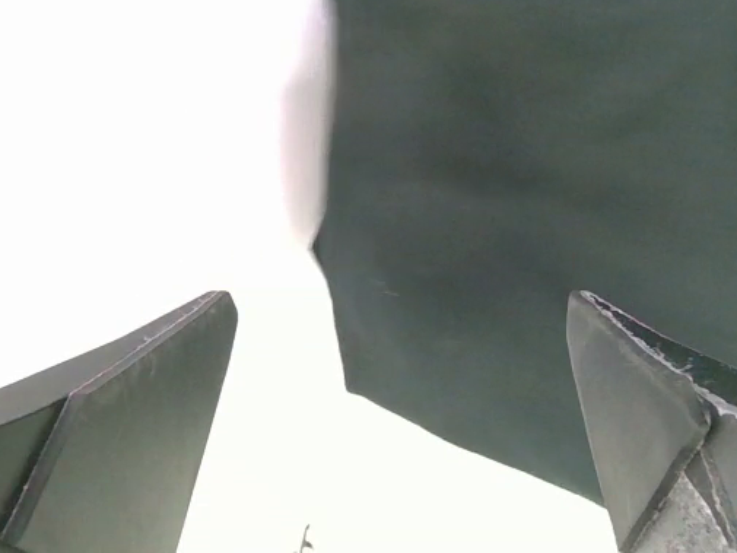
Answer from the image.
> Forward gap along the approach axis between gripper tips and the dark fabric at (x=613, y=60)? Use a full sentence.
For the fingertips to be even with the dark fabric at (x=613, y=60), the arm must advance 9.2 centimeters.
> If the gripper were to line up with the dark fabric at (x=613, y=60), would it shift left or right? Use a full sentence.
To reach the dark fabric at (x=613, y=60), the hand has to go right.
